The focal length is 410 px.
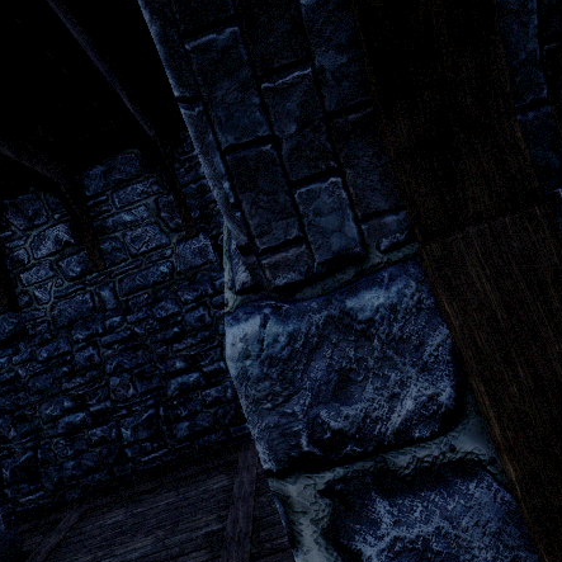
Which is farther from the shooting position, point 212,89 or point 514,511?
point 514,511

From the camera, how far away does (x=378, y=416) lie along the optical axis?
4.30 feet

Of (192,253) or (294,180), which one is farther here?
(192,253)

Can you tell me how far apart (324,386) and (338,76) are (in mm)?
945

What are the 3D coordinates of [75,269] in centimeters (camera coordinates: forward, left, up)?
(766, 408, 23)

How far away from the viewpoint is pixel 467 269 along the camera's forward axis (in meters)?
1.32

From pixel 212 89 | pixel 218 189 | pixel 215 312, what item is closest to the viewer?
pixel 212 89

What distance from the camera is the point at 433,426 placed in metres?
1.31

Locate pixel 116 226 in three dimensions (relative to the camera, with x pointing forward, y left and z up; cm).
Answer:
(771, 327, 108)

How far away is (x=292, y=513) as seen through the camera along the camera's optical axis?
1.34 meters

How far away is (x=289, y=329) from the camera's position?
131cm

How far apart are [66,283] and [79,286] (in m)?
0.27

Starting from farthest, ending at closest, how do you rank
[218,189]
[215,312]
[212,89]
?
1. [215,312]
2. [218,189]
3. [212,89]

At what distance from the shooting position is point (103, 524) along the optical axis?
225 inches

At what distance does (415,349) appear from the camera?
1320 millimetres

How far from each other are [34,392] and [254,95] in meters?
7.93

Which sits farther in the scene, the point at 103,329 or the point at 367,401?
the point at 103,329

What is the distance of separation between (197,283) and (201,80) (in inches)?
263

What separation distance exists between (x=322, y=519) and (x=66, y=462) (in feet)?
24.5

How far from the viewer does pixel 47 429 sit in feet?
23.4

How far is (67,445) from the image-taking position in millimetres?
7082

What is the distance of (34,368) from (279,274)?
7690 millimetres

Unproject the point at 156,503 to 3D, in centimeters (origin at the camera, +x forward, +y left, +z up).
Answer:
(586, 184, -325)
